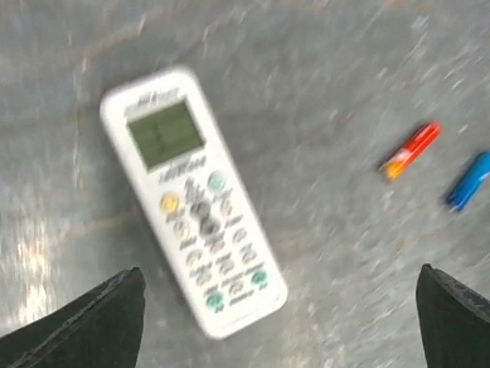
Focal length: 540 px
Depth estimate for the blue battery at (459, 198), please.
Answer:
roughly 12.8 inches
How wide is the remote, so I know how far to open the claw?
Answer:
roughly 1.9 inches
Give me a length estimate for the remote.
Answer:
roughly 5.2 inches
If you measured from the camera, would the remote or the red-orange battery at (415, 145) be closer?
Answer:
the remote
